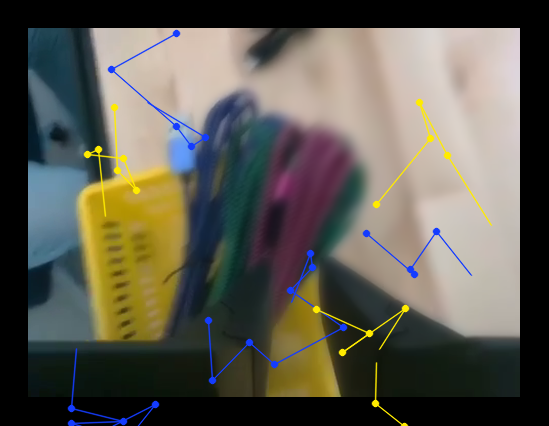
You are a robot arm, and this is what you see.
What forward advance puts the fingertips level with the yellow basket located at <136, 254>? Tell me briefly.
Still 3.6 inches.
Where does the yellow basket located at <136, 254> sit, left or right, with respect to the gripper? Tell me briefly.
Left, no doubt.
